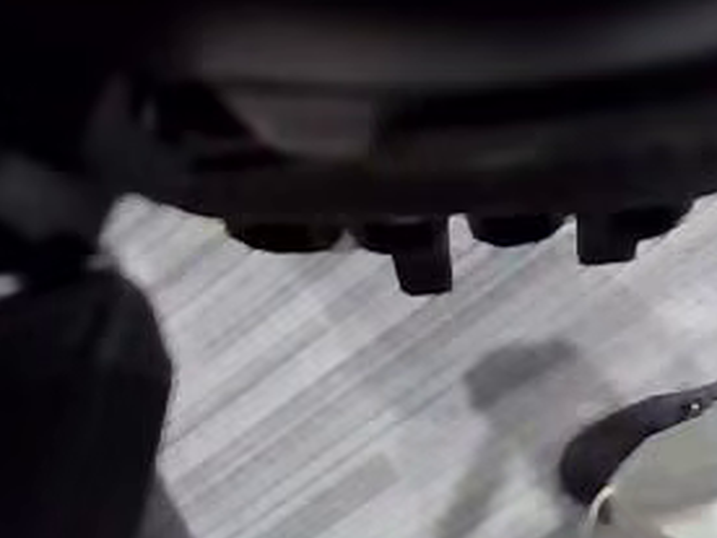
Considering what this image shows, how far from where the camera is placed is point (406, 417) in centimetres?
64.5

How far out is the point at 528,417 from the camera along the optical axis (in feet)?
2.01

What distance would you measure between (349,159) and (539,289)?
0.58 m

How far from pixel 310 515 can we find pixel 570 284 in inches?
11.65

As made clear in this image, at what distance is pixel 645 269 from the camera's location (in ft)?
1.98

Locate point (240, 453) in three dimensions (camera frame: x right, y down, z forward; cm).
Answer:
(-10.4, 16.7, 68.9)

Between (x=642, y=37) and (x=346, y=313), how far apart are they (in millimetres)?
622

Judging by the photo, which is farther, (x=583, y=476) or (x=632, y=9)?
(x=583, y=476)

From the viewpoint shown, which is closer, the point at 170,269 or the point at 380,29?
the point at 380,29

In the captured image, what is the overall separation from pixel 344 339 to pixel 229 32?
0.62m

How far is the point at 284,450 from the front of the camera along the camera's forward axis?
67.6 cm

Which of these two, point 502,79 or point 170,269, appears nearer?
point 502,79

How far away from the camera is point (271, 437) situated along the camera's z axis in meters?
0.68

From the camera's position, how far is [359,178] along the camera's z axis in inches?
2.54

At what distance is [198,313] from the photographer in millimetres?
717

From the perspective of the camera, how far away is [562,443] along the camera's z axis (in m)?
0.60

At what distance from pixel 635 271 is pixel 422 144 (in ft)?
1.92

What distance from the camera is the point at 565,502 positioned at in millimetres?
596

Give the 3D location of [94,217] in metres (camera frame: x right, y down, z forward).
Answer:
(-0.021, -0.004, 0.064)

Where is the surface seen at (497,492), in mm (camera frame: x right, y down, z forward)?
(116, 183, 614)

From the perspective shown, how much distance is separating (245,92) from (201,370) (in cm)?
67.5
